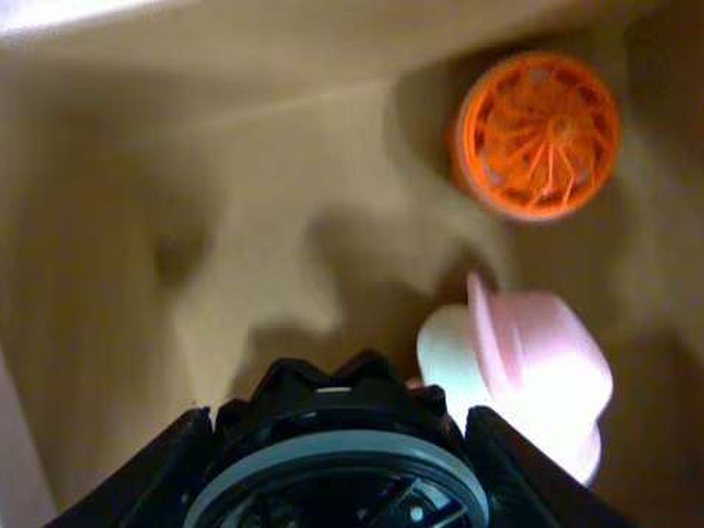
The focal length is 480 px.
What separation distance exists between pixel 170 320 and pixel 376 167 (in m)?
0.093

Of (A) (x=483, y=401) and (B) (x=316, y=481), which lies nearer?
(B) (x=316, y=481)

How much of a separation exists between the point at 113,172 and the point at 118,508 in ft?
0.438

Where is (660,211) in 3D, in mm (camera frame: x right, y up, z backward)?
(117, 20, -182)

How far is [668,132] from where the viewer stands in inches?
6.78

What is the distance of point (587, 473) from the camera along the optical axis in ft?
0.479

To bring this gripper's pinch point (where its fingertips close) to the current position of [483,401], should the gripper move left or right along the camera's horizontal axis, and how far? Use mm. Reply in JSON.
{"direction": "right", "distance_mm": 41}

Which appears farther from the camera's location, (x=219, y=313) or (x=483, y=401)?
(x=219, y=313)

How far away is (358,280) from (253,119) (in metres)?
0.069

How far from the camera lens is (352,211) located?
17.4 cm

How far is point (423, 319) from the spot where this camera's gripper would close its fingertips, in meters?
0.090

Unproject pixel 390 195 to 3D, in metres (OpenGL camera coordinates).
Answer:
(0.014, 0.025, -0.174)

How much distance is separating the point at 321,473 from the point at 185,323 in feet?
0.386

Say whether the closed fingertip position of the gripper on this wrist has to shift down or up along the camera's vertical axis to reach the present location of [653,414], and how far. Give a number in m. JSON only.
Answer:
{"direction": "down", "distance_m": 0.026}

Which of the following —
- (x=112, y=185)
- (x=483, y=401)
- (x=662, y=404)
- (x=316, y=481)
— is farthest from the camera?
(x=662, y=404)

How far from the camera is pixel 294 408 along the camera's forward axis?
0.079 meters

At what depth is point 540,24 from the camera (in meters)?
0.162

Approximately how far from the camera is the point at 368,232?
0.175 m

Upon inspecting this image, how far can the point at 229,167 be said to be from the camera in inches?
6.67

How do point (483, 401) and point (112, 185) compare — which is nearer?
point (483, 401)

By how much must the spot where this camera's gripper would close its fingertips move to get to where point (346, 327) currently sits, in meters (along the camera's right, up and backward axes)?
(0.001, 0.010, -0.083)

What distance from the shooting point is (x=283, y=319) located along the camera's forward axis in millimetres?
176

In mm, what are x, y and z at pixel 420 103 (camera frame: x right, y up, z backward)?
(24, 58, -172)

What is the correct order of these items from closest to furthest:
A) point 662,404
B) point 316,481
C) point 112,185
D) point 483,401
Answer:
point 316,481 < point 483,401 < point 112,185 < point 662,404

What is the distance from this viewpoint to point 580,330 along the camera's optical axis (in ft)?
0.466

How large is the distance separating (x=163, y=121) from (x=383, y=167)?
0.253 ft
